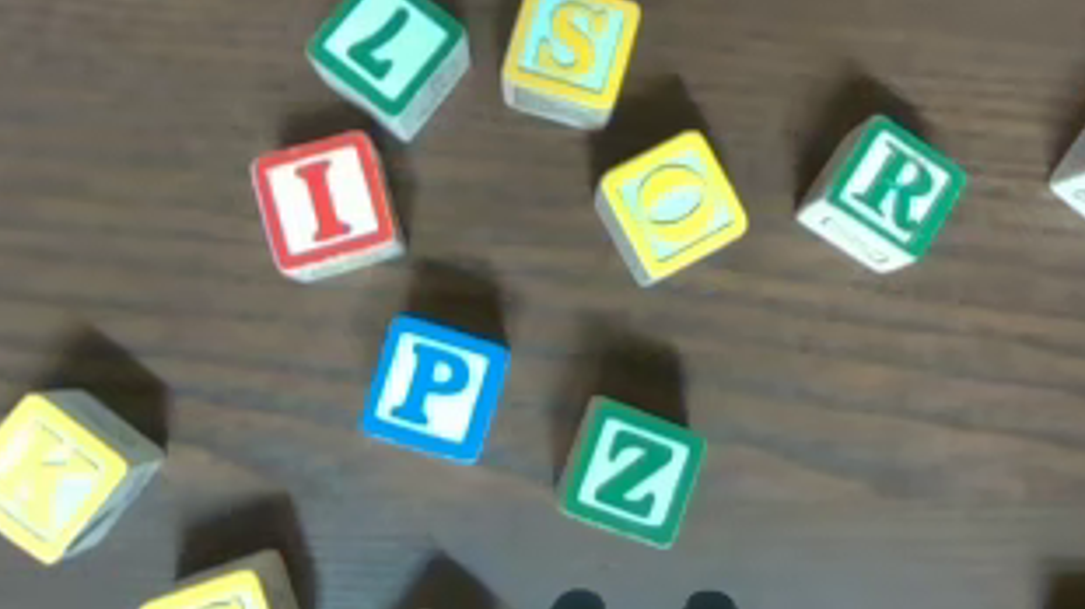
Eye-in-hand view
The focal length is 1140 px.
- Suppose a straight sweep across the picture passes the blue block at [439, 376] and then the green block at [635, 460]. Does it end on the right or left side?
- Right
- If the blue block at [439, 376] tows the green block at [635, 460] behind it, which way is the pair heading in the image, right or left?
- Left
